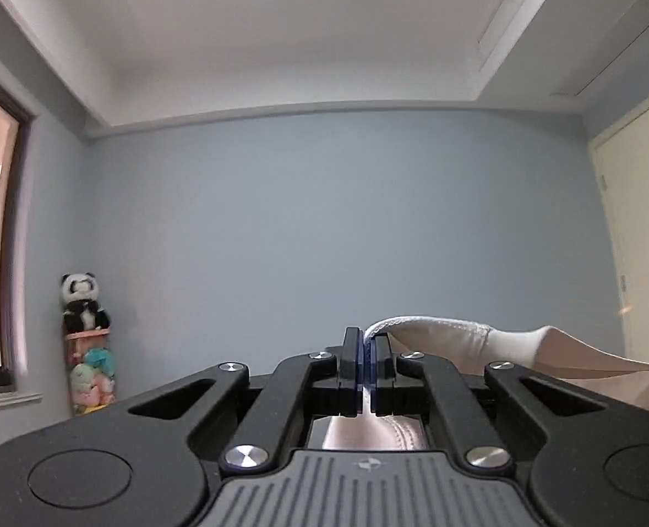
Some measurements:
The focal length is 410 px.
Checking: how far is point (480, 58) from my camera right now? Around 177.5 cm.
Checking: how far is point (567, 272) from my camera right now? Around 187.1 cm.
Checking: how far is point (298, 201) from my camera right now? Around 192.8 cm.
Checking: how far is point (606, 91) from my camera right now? Around 177.2 cm.
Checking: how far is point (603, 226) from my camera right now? Around 192.0 cm.
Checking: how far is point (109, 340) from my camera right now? Around 185.1 cm.
